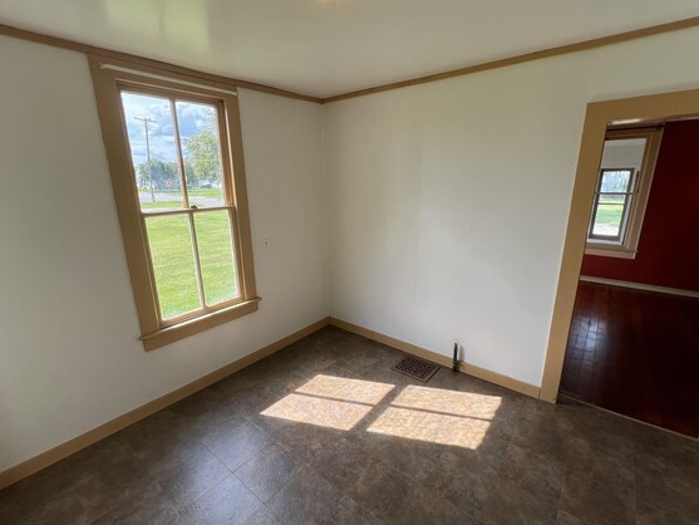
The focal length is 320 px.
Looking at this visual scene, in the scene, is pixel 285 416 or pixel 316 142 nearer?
pixel 285 416

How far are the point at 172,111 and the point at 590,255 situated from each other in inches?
226

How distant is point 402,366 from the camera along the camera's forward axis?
2927 millimetres

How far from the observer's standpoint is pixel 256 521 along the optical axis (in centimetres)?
160

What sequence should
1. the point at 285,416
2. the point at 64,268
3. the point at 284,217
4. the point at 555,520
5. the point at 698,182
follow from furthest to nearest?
the point at 698,182
the point at 284,217
the point at 285,416
the point at 64,268
the point at 555,520

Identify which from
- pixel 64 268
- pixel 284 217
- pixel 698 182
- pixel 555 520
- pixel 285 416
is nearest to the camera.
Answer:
pixel 555 520

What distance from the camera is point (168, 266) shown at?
2385 millimetres

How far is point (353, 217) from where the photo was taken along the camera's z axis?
10.8 feet

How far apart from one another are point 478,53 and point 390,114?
857 millimetres

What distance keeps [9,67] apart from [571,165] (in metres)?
3.14

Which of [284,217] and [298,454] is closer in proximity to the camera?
[298,454]

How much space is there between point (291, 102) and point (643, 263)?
5.22m

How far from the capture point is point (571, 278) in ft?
7.10

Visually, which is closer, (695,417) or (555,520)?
(555,520)

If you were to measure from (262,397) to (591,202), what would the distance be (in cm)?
268

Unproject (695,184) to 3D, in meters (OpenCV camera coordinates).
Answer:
(4.41, -0.99, 4.12)

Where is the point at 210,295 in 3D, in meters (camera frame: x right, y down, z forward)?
(-1.13, 0.27, 2.65)

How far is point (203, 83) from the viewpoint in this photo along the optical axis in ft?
7.67

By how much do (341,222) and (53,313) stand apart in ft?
7.67

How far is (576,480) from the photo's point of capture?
1.78 m

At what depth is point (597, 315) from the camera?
387 centimetres

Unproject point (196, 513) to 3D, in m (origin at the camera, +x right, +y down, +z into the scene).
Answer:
(-0.79, 1.29, 1.65)

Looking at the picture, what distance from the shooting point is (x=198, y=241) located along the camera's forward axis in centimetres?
251
